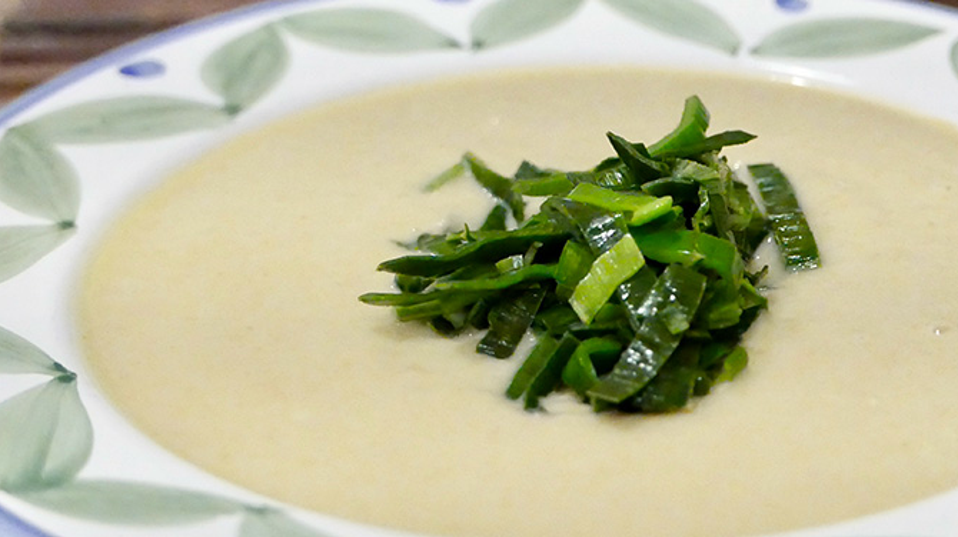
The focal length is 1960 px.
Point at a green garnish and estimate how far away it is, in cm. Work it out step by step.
Pixel: (609, 267)
Edge pixels: (365, 302), (811, 233)
Size in pixels = √((811 - 365)² + (302 - 233)²) = 451 px
Physical size ≈ 7.0 cm
Distance = focal length · physical size / size in pixels = 1960 · 7.0 / 451 = 30.4 cm
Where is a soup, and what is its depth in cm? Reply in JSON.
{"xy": [435, 419], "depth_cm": 29.1}
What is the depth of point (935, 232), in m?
0.337
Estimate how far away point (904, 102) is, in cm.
38.0
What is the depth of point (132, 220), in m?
0.346
